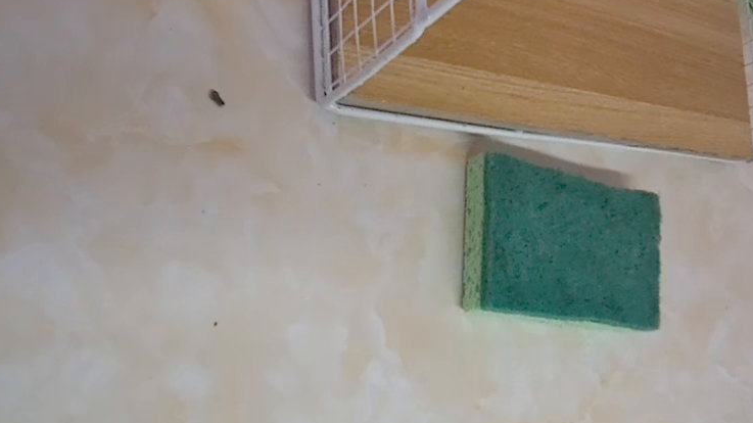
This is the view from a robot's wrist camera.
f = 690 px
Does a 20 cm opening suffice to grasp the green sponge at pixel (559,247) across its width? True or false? true
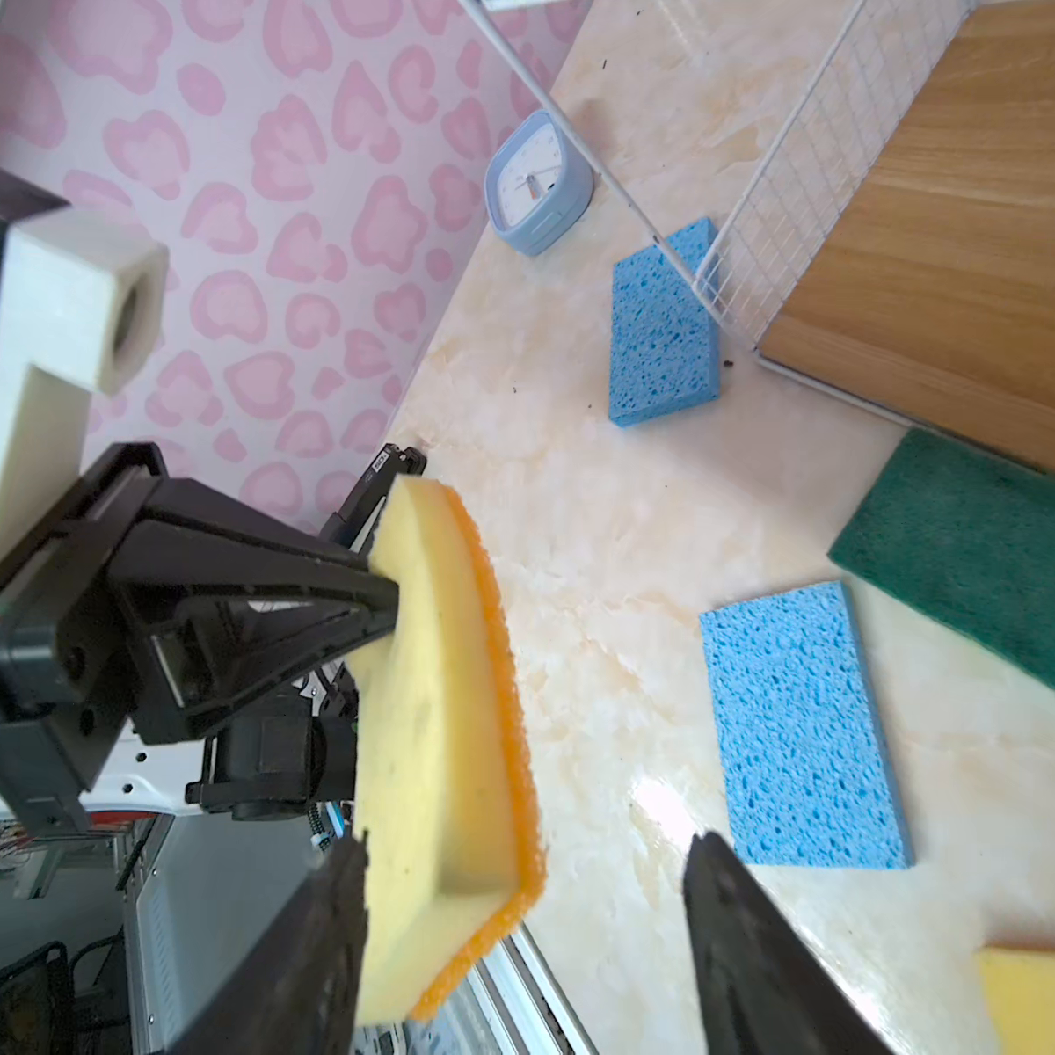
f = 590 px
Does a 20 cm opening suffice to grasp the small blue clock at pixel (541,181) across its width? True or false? true
